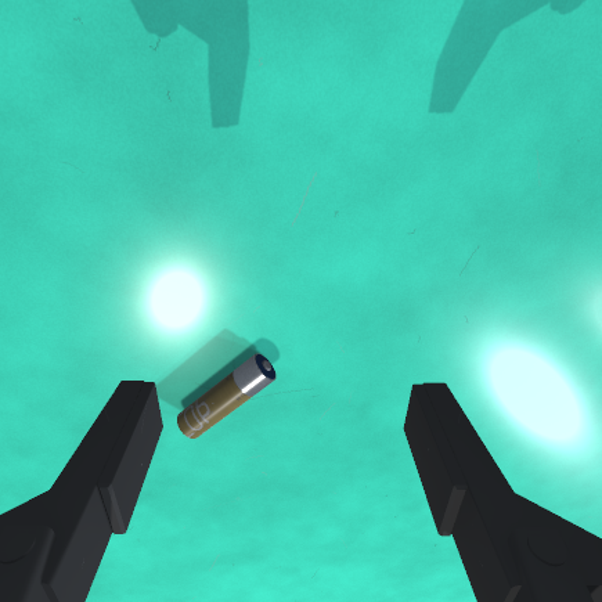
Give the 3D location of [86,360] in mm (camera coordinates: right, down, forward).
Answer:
(-93, 26, 176)

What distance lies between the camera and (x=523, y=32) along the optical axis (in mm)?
134

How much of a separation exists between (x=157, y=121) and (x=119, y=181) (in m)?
0.02

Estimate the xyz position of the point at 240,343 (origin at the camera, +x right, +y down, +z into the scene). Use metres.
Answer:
(-0.027, 0.019, 0.181)

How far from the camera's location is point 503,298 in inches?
7.30

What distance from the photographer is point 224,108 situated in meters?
0.13

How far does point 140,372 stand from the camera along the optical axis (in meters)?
0.18

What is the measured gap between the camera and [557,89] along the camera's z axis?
14.4 cm

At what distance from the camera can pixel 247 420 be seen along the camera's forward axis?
20.5cm

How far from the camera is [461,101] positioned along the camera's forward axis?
14.2cm

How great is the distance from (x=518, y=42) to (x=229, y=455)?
211 millimetres

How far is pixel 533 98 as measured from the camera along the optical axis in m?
0.14

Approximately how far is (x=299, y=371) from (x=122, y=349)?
79 mm
